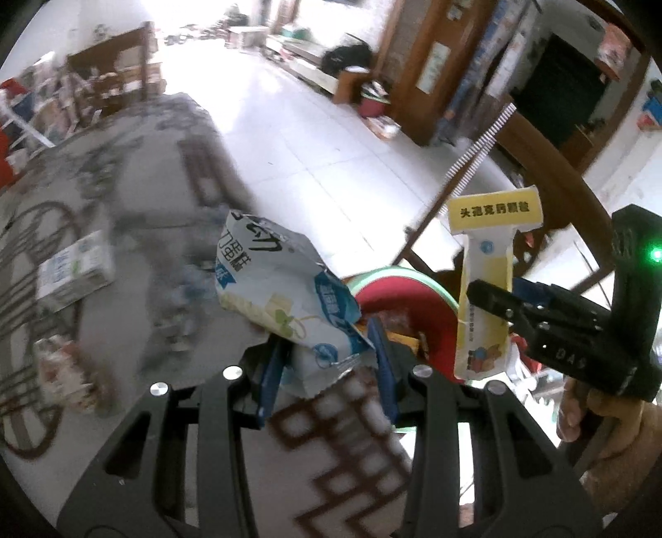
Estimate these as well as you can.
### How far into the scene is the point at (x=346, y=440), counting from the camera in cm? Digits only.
18.3

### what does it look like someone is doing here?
clearing wrappers into a bin

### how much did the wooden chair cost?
can't tell from a photo

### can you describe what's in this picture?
two black grippers are holding empty-looking packages near a red bin beside a patterned table, in a room with a shiny tiled floor and wooden chairs.

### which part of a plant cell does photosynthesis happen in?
the chloroplasts

